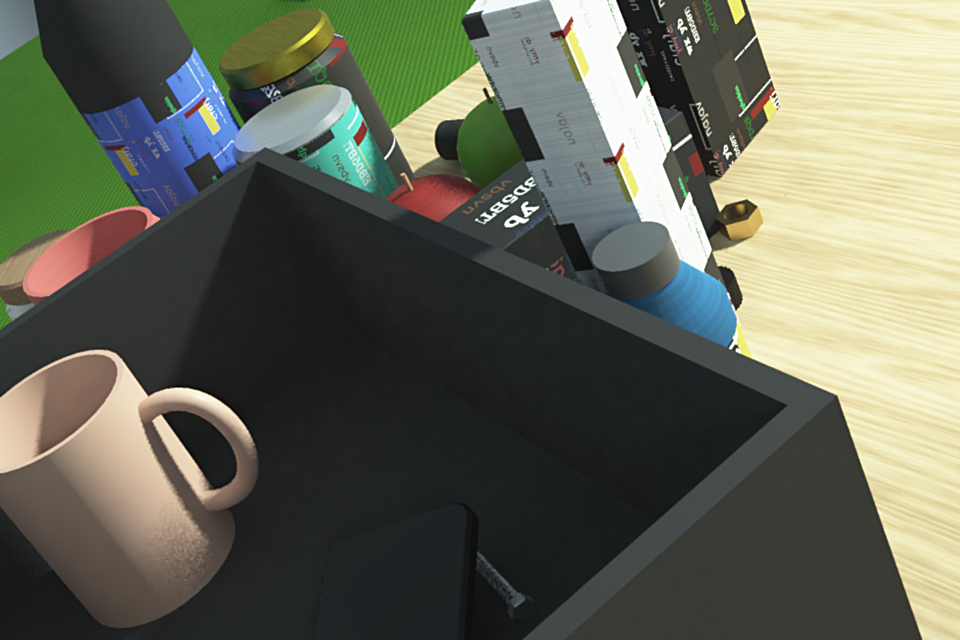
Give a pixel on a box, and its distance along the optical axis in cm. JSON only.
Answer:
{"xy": [585, 124], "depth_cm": 51.1}

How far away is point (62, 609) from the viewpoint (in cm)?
65.2

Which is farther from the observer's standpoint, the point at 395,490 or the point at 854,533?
the point at 395,490

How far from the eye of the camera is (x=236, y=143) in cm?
74.4

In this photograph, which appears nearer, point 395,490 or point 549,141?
point 549,141

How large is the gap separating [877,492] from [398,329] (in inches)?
10.19

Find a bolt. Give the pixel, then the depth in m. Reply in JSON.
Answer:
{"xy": [505, 590], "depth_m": 0.528}

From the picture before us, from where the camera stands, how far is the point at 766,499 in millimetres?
370

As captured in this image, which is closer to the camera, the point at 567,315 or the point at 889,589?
the point at 889,589

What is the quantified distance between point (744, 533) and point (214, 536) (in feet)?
1.072

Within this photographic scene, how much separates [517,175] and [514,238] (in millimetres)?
59

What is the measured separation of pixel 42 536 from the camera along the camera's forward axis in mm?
590

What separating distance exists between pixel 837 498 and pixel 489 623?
186 millimetres

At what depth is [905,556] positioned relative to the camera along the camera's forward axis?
1.556 feet

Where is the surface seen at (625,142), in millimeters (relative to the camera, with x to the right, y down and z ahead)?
(57, -69, 525)

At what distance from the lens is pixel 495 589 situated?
53.4 cm

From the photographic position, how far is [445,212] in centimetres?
69.2

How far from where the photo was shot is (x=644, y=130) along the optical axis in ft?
1.776

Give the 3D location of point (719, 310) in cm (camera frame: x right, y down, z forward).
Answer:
(8.8, -0.4, 49.5)
